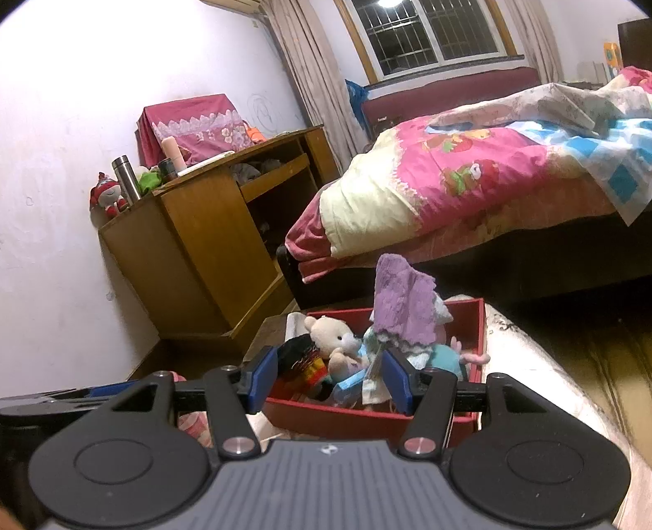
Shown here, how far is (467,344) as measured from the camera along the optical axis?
0.382 meters

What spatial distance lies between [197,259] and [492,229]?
2.562ft

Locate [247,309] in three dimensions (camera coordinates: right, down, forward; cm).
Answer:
(-27.2, 15.2, 103.4)

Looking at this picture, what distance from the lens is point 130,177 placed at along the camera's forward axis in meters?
0.878

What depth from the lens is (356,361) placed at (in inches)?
15.17

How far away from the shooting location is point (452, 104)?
2222mm

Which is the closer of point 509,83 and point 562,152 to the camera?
point 562,152

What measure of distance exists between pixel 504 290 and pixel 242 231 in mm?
853

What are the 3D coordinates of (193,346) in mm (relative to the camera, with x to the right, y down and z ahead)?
(-508, 306, 1076)

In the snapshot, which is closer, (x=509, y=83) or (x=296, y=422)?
(x=296, y=422)

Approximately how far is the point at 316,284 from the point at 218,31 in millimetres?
2246

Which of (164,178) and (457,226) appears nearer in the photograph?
(457,226)

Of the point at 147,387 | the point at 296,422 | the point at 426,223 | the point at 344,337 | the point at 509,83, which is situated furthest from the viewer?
the point at 509,83

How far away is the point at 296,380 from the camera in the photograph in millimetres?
346

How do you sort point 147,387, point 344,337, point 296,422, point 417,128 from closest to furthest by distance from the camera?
point 147,387, point 296,422, point 344,337, point 417,128

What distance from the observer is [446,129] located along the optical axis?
2.853 ft

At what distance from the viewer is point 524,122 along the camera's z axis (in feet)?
1.632

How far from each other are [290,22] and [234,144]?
1804 millimetres

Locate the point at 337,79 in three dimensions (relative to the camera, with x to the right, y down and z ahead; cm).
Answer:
(10.1, -170.2, 245.7)

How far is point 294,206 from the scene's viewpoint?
172.3 centimetres

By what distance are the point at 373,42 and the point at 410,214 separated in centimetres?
297.8

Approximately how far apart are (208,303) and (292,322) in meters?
0.589

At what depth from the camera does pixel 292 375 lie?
1.133 feet
